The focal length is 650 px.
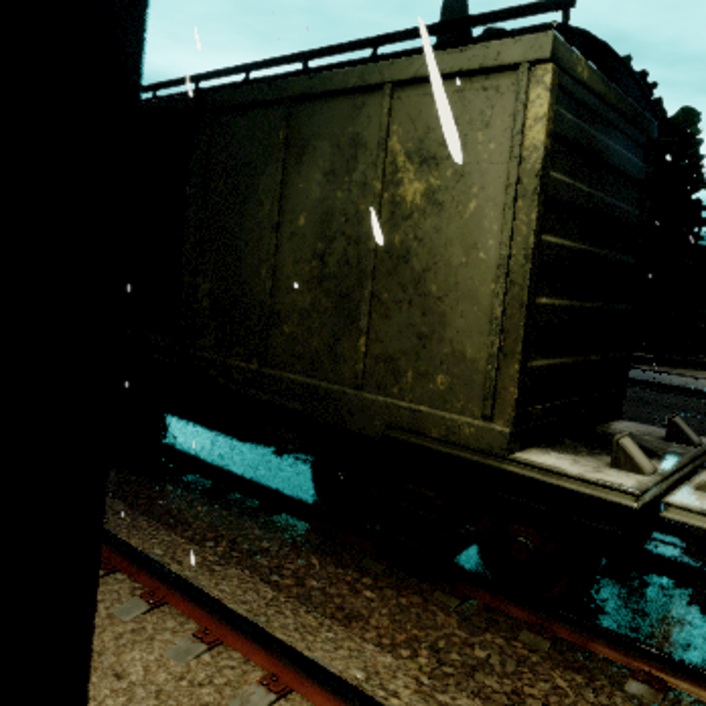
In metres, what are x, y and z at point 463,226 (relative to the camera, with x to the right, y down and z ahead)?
(0.94, -1.12, 5.60)

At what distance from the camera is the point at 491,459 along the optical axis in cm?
559

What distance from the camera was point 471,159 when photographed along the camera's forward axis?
5.52 m

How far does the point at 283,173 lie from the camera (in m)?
6.84

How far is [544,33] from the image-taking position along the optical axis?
16.5 ft

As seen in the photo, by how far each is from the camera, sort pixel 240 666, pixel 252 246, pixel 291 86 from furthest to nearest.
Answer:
pixel 252 246
pixel 291 86
pixel 240 666

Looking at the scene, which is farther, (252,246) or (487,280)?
(252,246)

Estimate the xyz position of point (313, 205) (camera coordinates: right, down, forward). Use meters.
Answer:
(-0.42, -1.56, 6.62)

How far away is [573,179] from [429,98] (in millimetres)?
1466

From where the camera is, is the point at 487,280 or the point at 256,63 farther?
the point at 256,63

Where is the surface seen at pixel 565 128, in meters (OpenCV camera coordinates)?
(1.76, -1.90, 5.44)

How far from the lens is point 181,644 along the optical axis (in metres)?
4.80

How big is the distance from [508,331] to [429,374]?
0.84 m

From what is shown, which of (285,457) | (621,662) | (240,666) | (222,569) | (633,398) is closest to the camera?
(240,666)

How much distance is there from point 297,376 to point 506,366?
7.59ft

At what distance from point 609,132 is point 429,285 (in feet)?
8.00

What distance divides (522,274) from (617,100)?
2415 mm

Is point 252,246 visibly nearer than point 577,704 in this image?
No

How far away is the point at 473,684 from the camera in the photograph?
5023 mm

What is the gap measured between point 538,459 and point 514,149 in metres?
2.51

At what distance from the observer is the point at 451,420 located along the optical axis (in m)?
5.72

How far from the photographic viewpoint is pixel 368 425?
6.26 metres

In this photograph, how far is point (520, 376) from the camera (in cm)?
538
